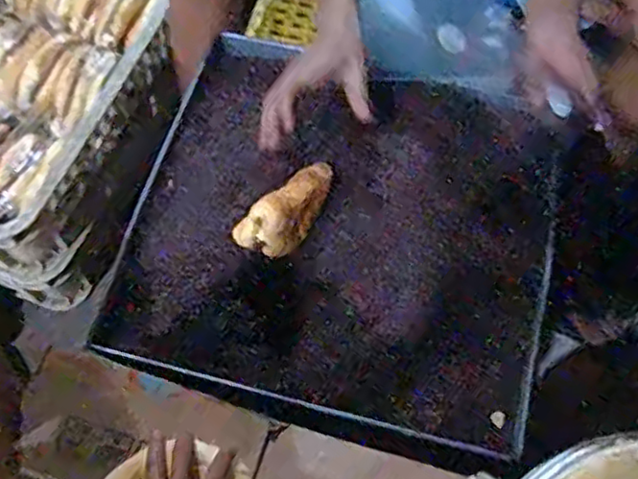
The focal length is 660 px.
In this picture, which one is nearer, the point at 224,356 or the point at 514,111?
the point at 224,356

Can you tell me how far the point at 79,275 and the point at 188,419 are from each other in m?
0.381

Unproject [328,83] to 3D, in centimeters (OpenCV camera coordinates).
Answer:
(1.0, -16.6, 70.9)

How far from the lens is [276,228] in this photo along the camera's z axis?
67.8 centimetres

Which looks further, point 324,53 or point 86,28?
point 86,28

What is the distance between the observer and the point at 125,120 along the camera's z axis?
3.022ft

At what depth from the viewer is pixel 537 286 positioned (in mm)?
740

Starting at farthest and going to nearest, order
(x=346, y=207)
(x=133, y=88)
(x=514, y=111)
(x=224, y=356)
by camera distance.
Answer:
(x=133, y=88) → (x=514, y=111) → (x=346, y=207) → (x=224, y=356)

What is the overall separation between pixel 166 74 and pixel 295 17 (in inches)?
8.18

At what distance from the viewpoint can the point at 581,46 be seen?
83.7cm

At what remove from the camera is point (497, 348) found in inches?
28.39

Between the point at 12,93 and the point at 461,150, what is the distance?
63.5 centimetres

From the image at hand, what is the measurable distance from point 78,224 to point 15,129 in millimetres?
163

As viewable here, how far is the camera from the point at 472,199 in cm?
78.4

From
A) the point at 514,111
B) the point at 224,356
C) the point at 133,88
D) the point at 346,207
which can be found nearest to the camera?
the point at 224,356

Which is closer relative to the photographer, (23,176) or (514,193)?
(514,193)

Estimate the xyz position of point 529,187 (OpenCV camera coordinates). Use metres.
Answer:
(0.250, -0.061, 0.785)

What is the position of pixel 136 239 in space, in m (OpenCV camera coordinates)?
(-0.207, 0.000, 0.748)

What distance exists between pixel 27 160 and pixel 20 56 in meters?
0.183

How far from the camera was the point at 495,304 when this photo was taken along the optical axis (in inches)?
29.10

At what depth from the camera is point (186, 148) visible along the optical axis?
0.774 metres

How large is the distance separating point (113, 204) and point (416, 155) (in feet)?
1.412

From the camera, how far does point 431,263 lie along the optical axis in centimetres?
75.3
